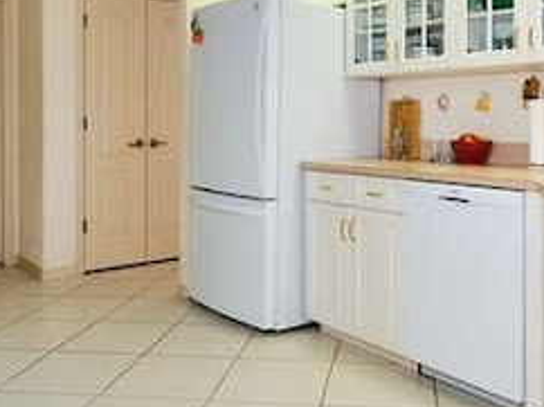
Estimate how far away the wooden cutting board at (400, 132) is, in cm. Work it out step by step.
Edge pixels: (404, 97), (401, 160)
Real span ≈ 34.0 cm
Span in the image = √((404 - 401)² + (160 - 97)²) = 63 px
Focal length ≈ 660 px
Distance = focal length · real span / span in the image = 660 · 34.0 / 63 = 356.2 cm
